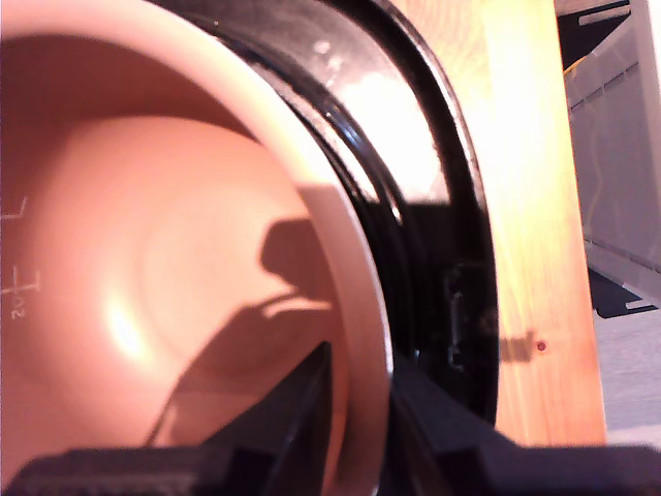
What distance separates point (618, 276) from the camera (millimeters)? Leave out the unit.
604
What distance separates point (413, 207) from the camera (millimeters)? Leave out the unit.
137
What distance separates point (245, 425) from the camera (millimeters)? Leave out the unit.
87
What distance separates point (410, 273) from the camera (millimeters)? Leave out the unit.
138
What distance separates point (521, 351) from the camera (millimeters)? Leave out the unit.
314
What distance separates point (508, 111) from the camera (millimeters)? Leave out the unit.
306
